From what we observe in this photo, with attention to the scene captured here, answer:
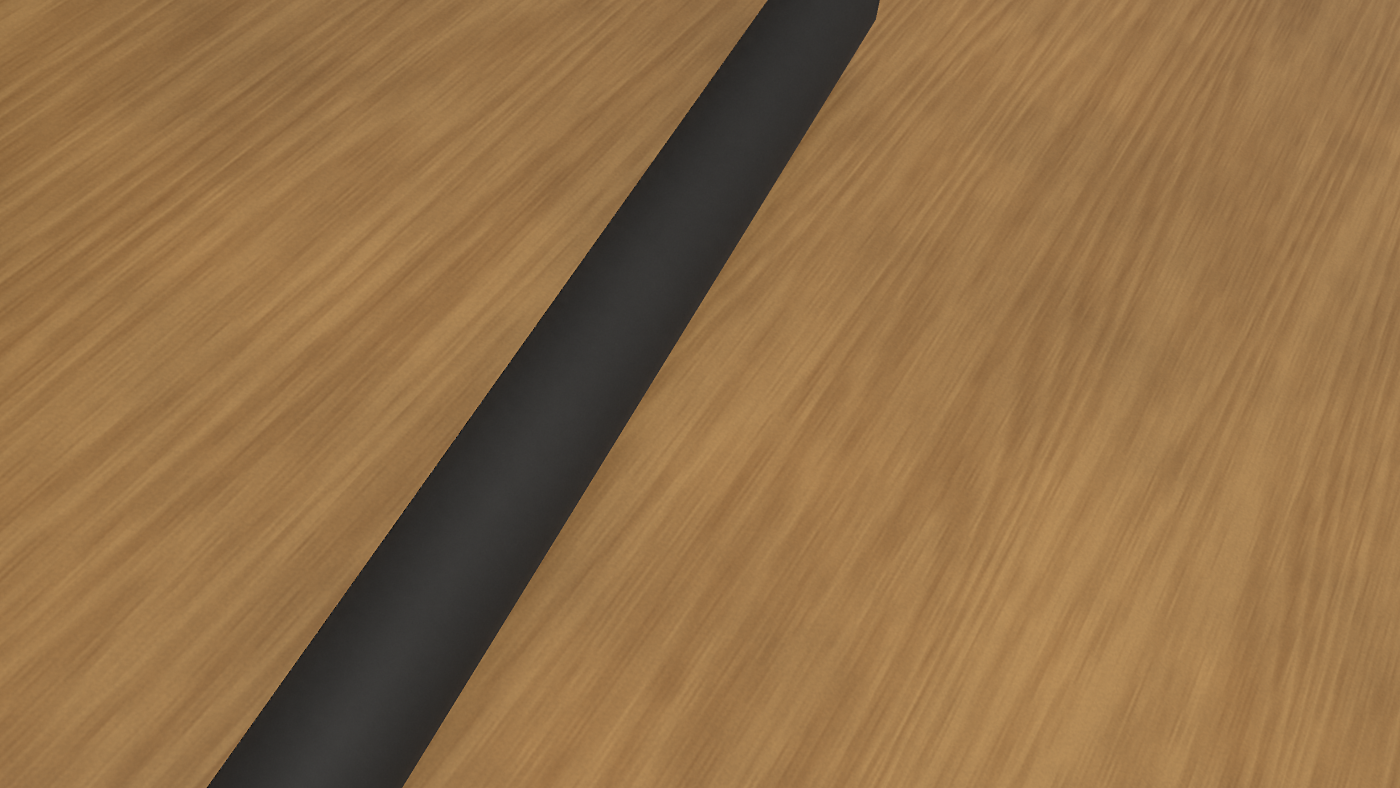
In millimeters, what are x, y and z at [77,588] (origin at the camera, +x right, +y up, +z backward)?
(-103, -32, -312)

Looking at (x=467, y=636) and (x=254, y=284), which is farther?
(x=254, y=284)

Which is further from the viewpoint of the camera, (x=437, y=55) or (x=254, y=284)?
(x=437, y=55)

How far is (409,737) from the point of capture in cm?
29.2

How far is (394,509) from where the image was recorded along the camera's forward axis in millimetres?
344

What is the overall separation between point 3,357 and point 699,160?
143mm

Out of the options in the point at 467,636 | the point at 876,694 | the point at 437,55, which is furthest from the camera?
the point at 437,55

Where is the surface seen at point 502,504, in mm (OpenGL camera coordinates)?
(-33, -19, -320)

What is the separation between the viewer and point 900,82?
48.0 centimetres

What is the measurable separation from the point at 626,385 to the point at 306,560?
0.067 metres

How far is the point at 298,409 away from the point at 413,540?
5.2 cm

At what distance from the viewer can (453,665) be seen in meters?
0.302

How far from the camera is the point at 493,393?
0.343 metres

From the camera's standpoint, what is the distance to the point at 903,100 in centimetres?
47.6

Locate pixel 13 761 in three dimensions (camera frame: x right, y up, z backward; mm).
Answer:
(-105, -56, -290)

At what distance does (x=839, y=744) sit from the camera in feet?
1.126

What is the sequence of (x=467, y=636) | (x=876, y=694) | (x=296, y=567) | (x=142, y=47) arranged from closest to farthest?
(x=467, y=636) → (x=296, y=567) → (x=876, y=694) → (x=142, y=47)

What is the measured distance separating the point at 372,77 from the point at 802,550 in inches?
5.65

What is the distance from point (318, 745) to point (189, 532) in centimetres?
6.3

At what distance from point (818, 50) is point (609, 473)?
126 millimetres

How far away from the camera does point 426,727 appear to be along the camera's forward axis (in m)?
0.296

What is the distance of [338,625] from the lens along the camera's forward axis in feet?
0.981

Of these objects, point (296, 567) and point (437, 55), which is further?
point (437, 55)
